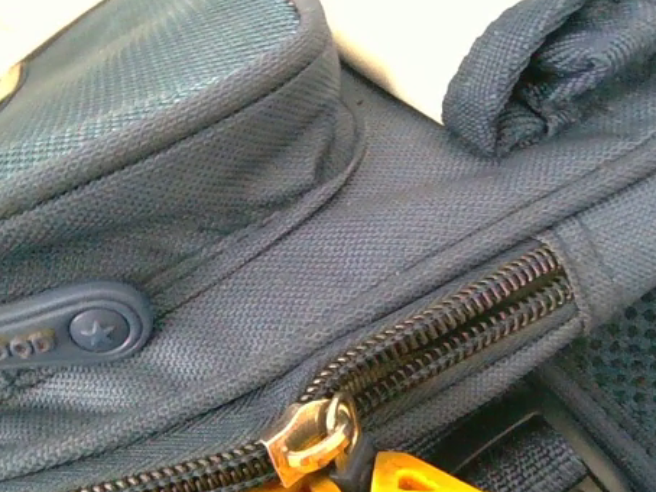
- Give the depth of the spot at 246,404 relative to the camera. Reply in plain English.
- Along the camera's viewing axis, the spot at 246,404 is 8.7 centimeters out.
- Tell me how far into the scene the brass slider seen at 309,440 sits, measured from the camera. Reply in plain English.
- The brass slider seen at 309,440 has a depth from the camera of 7.6 centimeters.
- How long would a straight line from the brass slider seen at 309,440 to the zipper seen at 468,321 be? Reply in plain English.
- Measured point to point, the brass slider seen at 309,440 and the zipper seen at 468,321 are 3.3 centimeters apart.
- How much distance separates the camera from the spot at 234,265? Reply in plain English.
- The depth of the spot at 234,265 is 10.1 centimeters.
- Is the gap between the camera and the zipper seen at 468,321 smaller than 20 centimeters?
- yes
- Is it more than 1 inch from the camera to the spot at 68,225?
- yes
